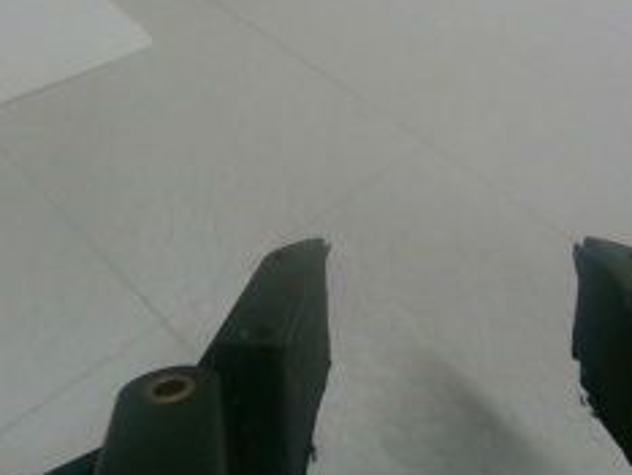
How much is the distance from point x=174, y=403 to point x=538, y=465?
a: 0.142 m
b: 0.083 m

b

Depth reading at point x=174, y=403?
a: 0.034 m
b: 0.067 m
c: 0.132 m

b

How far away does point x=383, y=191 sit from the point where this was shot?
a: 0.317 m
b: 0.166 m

b

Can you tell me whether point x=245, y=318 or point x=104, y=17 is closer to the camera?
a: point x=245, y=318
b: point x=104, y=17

a

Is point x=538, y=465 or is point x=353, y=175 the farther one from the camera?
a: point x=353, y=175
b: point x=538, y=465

a

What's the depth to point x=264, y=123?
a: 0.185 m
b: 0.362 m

a

